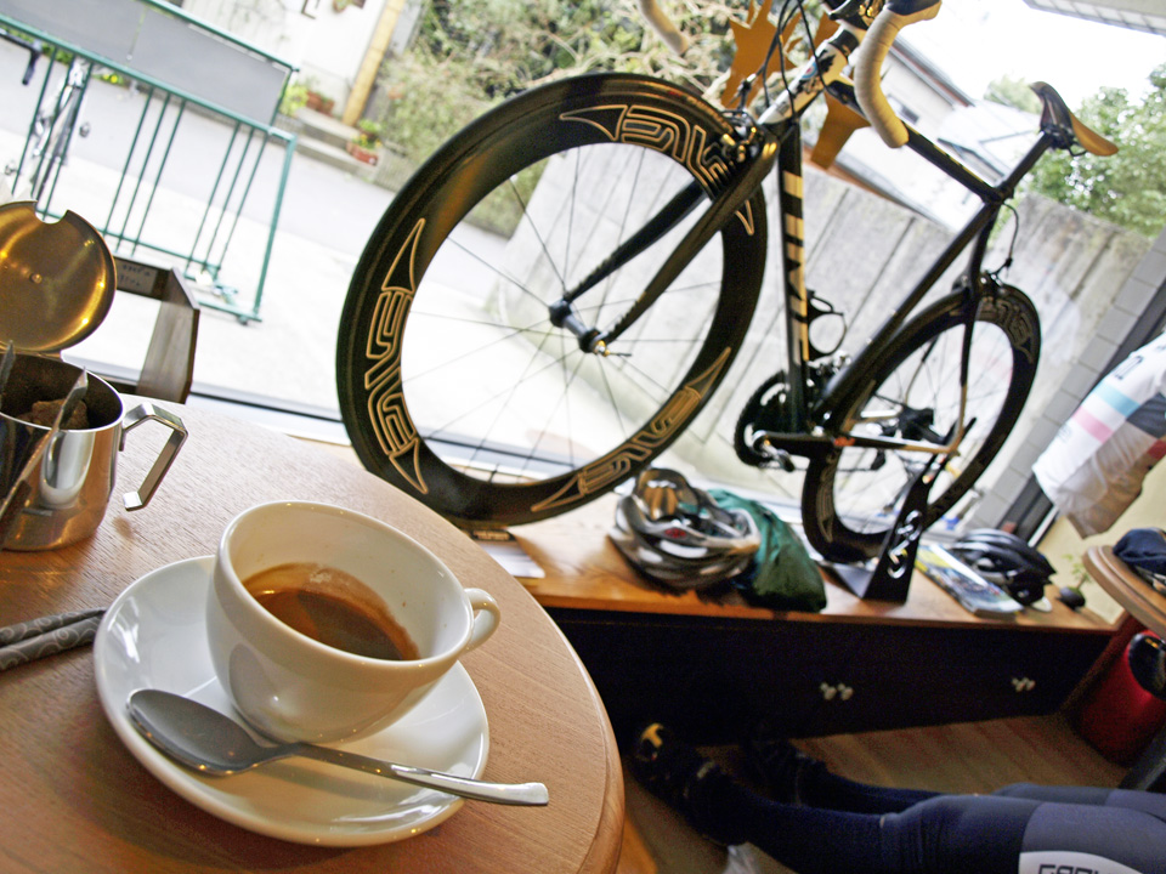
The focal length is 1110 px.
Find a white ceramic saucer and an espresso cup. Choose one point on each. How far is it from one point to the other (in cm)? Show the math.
White ceramic saucer: pixel (287, 785), depth: about 36.5 cm
Espresso cup: pixel (352, 599), depth: about 40.4 cm
Gap across the image: about 5.7 cm
Depth gap = 40.4 - 36.5 = 3.9 cm
Straight-line distance = sqrt(gap across the image^2 + depth gap^2) = sqrt(5.7^2 + 3.9^2) = 6.9 cm
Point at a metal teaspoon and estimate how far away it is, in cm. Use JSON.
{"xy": [243, 752], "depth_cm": 36.1}
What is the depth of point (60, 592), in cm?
39.8
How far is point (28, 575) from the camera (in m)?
0.399
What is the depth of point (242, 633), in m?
0.360
